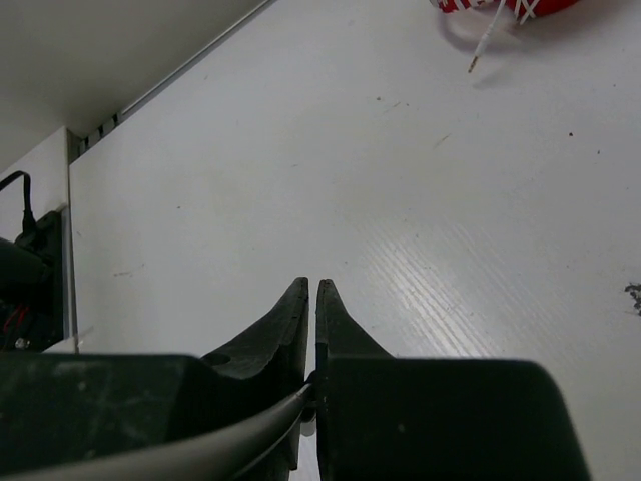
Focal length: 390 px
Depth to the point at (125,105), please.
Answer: 62.7 cm
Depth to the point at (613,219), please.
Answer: 23.3 cm
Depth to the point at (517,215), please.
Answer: 25.9 cm
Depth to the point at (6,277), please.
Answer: 39.8 cm
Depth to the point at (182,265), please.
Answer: 36.7 cm
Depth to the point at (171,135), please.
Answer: 48.4 cm
